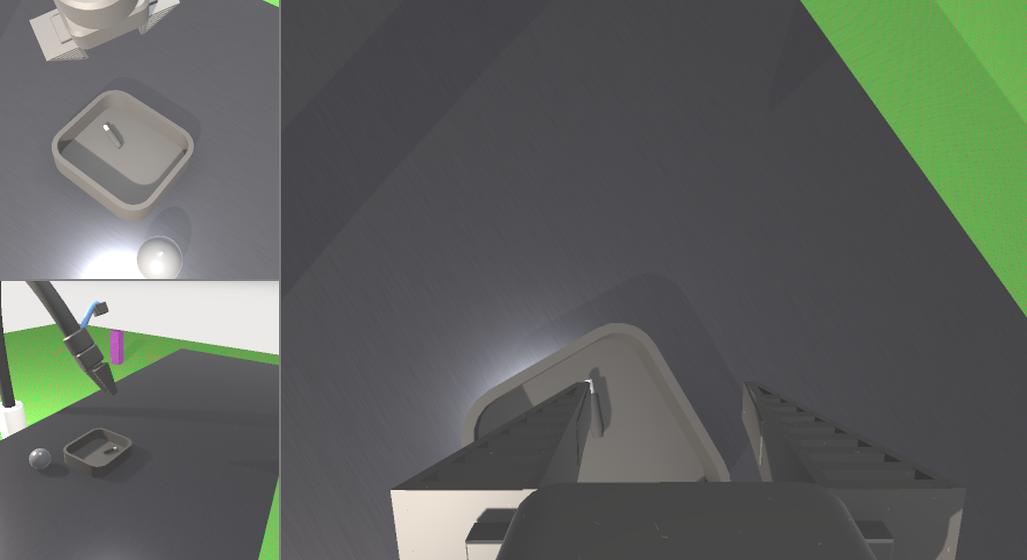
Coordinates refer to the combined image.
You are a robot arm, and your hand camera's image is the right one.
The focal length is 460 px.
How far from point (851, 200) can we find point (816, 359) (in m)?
0.167

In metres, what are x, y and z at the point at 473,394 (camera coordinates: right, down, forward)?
(-0.126, 0.080, 0.325)

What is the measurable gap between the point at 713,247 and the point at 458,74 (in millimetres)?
255

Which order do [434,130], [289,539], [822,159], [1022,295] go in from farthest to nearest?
[1022,295] → [822,159] → [434,130] → [289,539]

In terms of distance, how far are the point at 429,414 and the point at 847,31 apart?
1.728 metres

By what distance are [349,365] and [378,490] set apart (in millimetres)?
83

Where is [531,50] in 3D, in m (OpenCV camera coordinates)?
(-0.107, -0.200, 0.404)

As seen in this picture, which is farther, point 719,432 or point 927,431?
point 927,431

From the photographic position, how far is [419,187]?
1.147 ft

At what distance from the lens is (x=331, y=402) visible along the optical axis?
30.1 centimetres

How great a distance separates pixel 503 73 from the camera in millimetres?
391

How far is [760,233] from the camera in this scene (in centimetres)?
42.0

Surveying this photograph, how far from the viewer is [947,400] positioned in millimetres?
430

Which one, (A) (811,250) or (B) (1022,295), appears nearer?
(A) (811,250)

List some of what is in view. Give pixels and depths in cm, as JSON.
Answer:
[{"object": "plug", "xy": [596, 414], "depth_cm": 33.1}]

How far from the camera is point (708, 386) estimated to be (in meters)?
0.372

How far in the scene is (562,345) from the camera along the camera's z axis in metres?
0.349

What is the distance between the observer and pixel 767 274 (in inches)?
16.20
